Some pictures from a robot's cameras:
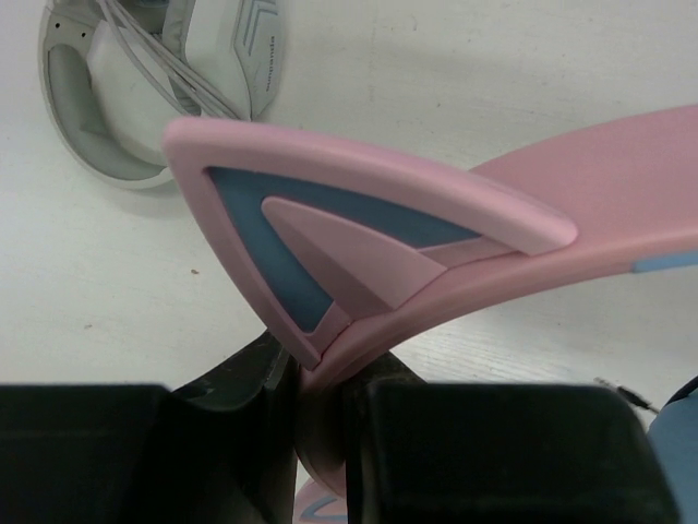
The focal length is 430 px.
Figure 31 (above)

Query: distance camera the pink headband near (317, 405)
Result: 9.6 cm
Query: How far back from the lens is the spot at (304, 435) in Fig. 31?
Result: 10.2 cm
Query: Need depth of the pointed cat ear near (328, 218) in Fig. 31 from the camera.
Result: 6.9 cm
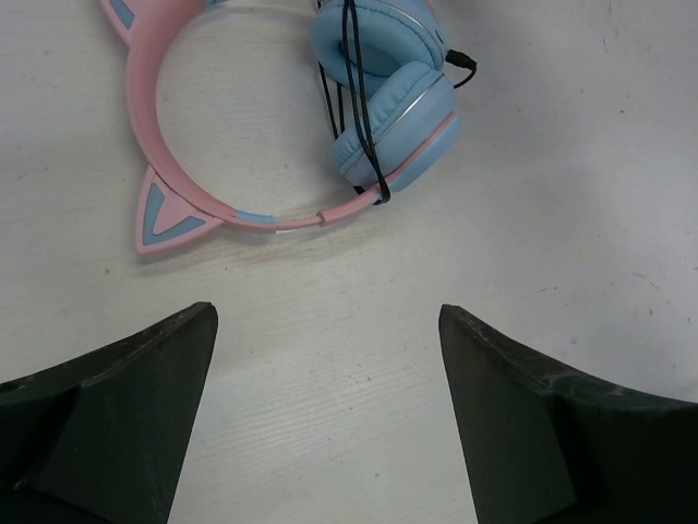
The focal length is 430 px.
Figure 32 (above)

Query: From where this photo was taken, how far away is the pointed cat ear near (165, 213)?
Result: 24.6 cm
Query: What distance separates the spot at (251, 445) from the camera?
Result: 26.8 cm
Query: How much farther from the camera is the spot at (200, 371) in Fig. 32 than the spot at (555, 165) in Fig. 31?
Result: 7.1 cm
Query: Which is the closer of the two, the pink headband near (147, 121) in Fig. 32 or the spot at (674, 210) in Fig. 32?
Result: the pink headband near (147, 121) in Fig. 32
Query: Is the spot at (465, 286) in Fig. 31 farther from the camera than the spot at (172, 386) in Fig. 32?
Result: no
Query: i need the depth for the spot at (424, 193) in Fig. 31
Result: 6.2 cm
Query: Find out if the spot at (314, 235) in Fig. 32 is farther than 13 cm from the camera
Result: yes
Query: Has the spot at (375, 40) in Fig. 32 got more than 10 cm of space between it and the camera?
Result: yes
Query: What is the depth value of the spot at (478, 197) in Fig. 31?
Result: 6.1 cm
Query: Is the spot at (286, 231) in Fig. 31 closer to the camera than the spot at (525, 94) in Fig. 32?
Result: yes
